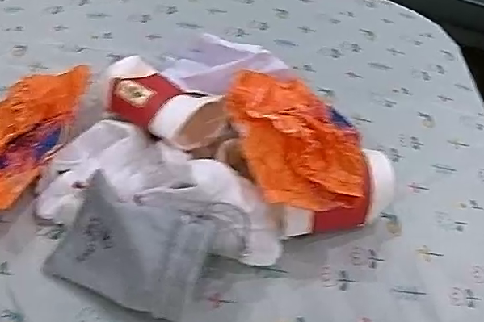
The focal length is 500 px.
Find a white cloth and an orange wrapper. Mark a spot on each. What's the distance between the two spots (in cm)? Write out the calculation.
White cloth: at (147, 171), depth ~ 31.1 cm
Orange wrapper: at (304, 161), depth ~ 31.0 cm
Gap in the image plane ~ 10.1 cm
Depth gap = 31.1 - 31.0 = 0.1 cm
Straight-line distance = sqrt(gap in the image plane**2 + depth gap**2) = sqrt(10.1**2 + 0.1**2) = 10.1 cm
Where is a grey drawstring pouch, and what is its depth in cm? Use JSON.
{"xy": [142, 255], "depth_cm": 27.2}
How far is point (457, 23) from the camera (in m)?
1.037
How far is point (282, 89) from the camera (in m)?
0.381
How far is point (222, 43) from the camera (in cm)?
39.1
